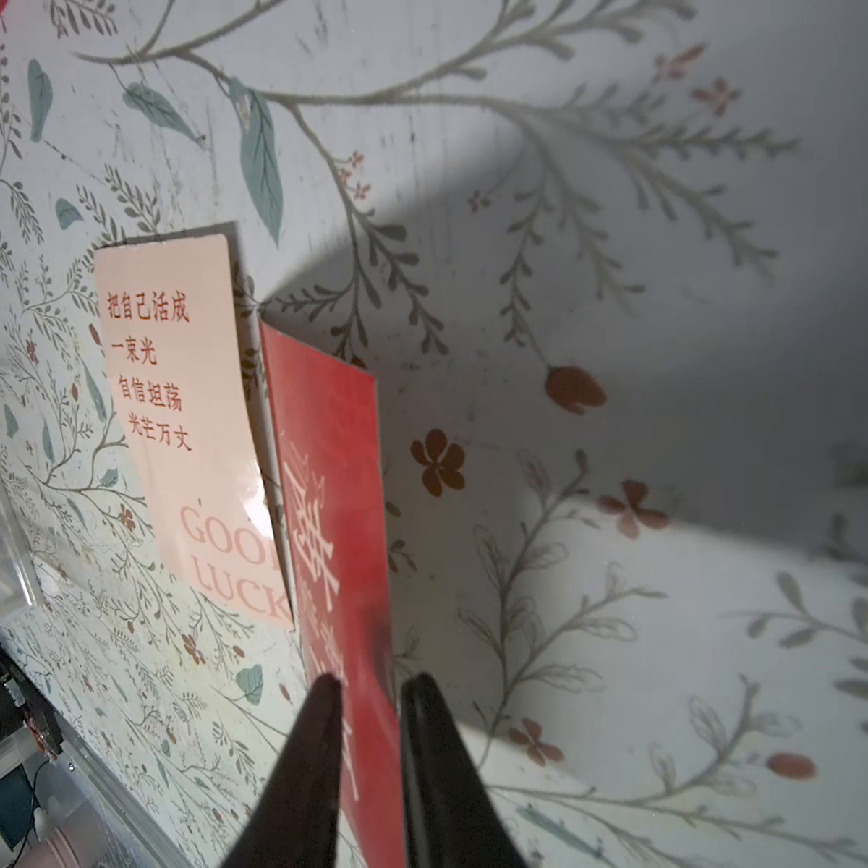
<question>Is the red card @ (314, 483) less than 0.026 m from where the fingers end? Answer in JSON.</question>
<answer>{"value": false}</answer>
